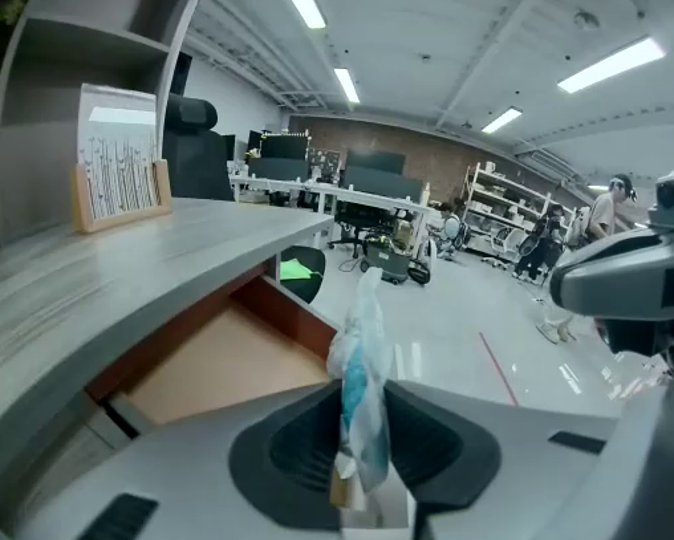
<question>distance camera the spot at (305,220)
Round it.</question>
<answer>about 9in</answer>
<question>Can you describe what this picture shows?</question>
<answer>A wide-angle view of a workshop-like office shows a gripper holding a crumpled pale and blue item near an open drawer under a grey wood-grain surface, with desks, shelves and a person in the background.</answer>
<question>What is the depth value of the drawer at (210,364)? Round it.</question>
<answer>about 7in</answer>
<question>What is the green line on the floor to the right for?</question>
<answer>The line on the floor there is red, not green, and I can't tell its purpose.</answer>
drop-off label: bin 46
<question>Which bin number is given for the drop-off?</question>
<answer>Bin 46</answer>
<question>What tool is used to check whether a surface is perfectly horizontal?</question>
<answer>A spirit level</answer>
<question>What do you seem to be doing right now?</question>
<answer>I seem to be moving a crumpled wrapped item near an open drawer, perhaps to put it inside.</answer>
